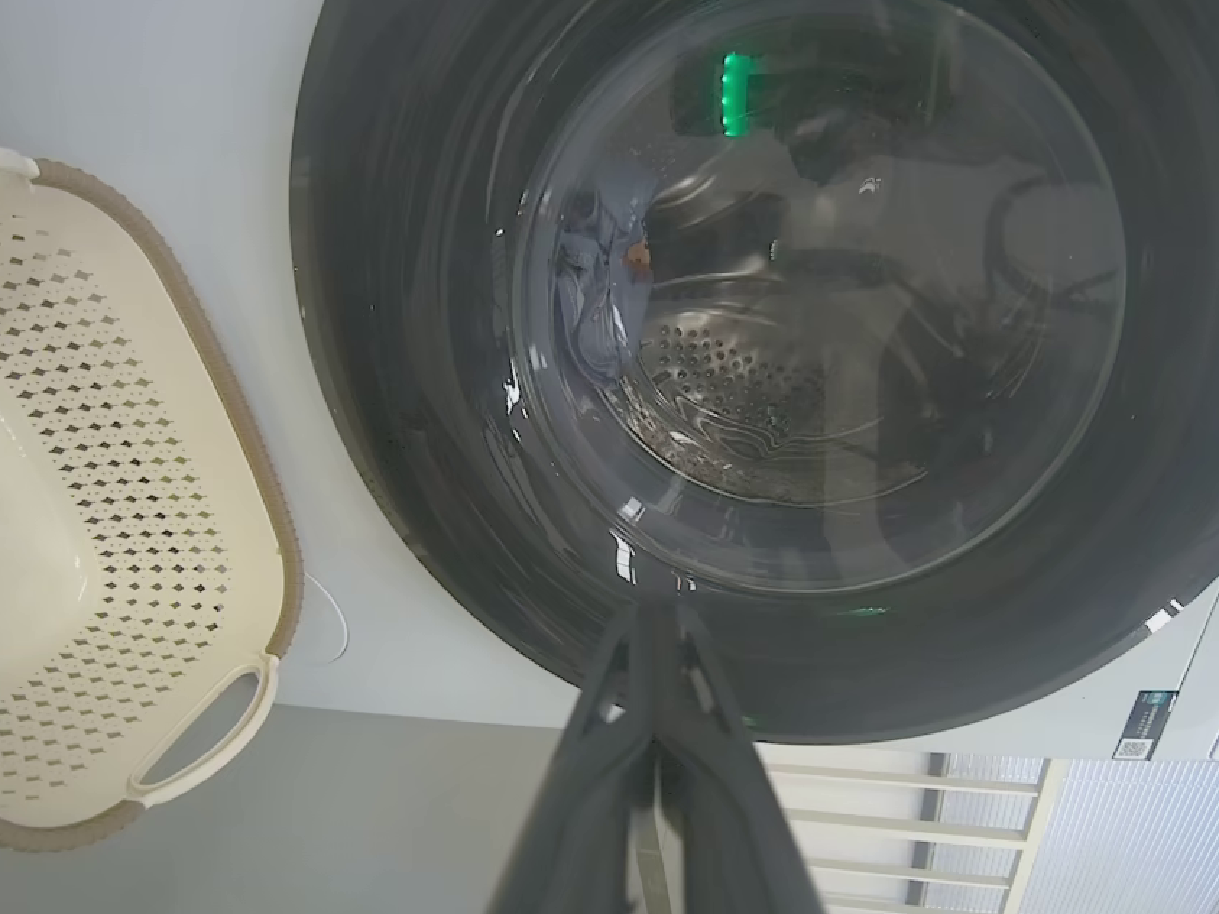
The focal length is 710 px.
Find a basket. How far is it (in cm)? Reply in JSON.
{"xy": [29, 576], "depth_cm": 41.0}
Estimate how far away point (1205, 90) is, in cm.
24.5
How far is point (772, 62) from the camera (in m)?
0.302
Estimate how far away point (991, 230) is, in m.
0.318
